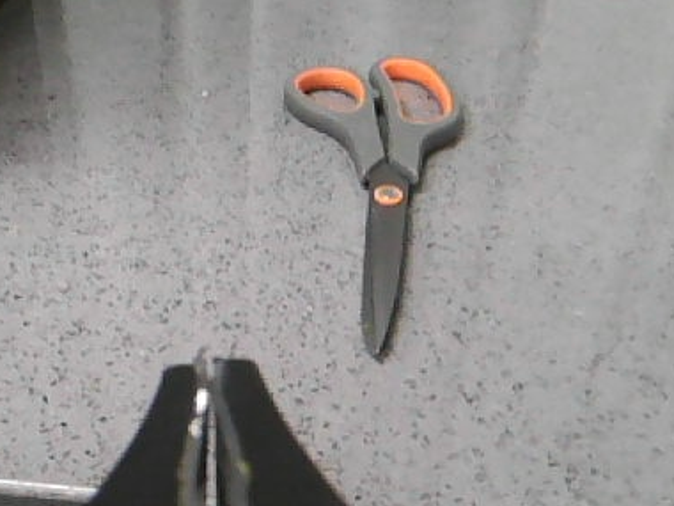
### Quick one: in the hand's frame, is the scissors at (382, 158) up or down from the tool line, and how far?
4.3 centimeters down.

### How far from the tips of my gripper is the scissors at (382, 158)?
25.4 centimeters.

